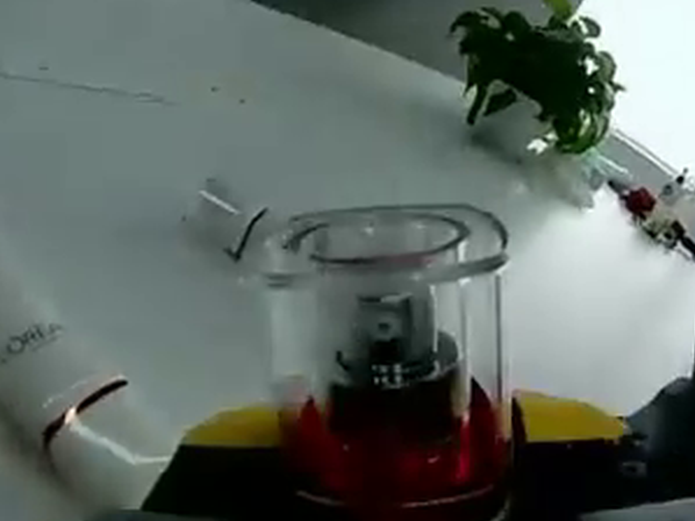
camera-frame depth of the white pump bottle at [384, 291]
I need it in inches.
~2.9 inches.
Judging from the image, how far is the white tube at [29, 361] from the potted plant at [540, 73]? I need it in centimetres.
~90.6 centimetres.
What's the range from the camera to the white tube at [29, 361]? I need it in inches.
~5.7 inches.
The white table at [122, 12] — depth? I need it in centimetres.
~53.0 centimetres.
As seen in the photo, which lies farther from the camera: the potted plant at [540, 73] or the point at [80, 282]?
The potted plant at [540, 73].
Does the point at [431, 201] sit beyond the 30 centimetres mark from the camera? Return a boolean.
True
